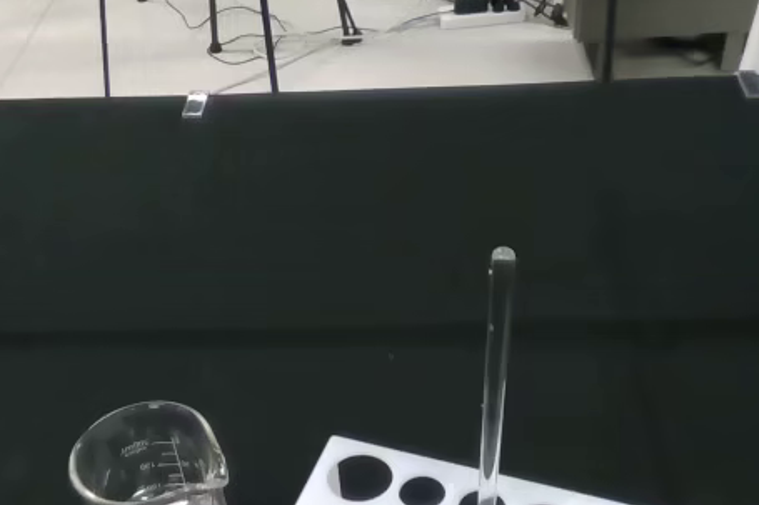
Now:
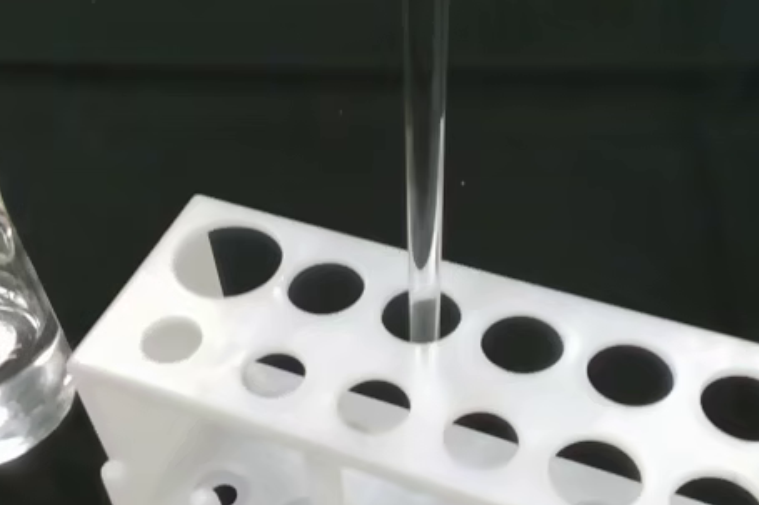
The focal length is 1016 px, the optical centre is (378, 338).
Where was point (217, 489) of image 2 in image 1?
out of view
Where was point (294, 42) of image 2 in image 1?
[352, 307]
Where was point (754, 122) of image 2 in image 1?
[678, 356]
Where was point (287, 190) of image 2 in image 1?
[361, 417]
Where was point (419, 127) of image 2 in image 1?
[491, 415]
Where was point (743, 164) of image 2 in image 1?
[673, 387]
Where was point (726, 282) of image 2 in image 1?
[668, 471]
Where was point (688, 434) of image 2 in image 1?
out of view
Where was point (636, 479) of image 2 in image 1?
out of view
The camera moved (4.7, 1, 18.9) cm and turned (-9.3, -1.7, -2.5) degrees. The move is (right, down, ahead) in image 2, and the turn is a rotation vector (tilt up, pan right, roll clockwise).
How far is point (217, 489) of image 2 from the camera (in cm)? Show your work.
In image 1: out of view, so can't triangulate
Estimated depth ~ 34.4 cm
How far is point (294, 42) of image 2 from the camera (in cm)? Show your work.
In image 1: (352, 307)
Lens distortion: small
With the camera's turn undone = (352, 307) rotated by (9.3, 1.7, 2.5) degrees = (387, 139)
Disparity in y = 139 - 42 = 97 px
Pixels from centre = 139 - 338 = -199 px
Depth = (focal length * move down - pixels from centre * move ahead) / disparity = (1016 * 1 - (-199) * 18.9) / 97 = (1016 - (-3761.1)) / 97 = 4777.1 / 97 = 49.2 cm
